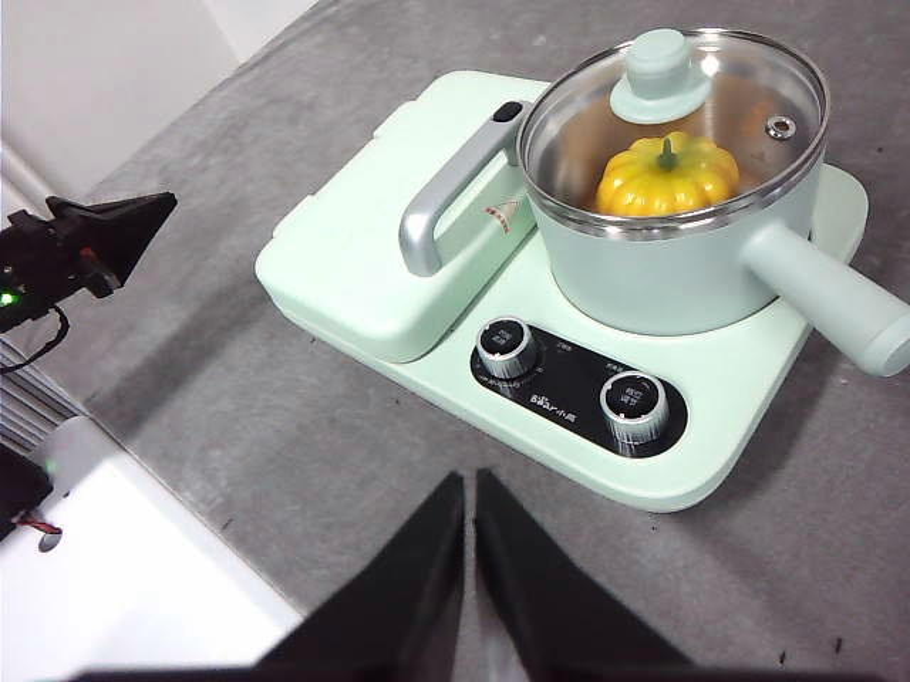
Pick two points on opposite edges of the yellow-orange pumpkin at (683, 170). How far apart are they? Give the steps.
True span ≈ 7.7 cm
Edges: (595, 189), (735, 160)
Apparent span = √((735 - 595)² + (189 - 160)²) = 143 px
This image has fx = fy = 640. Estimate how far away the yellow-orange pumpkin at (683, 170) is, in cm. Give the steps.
Depth = focal length · true span / apparent span = 640 · 7.7 / 143 = 34.5 cm
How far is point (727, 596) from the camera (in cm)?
32.9
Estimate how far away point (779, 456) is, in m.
0.363
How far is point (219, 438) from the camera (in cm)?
49.9
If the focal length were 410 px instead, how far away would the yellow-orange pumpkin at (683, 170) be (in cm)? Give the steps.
Depth = focal length · true span / apparent span = 410 · 7.7 / 143 = 22.1 cm
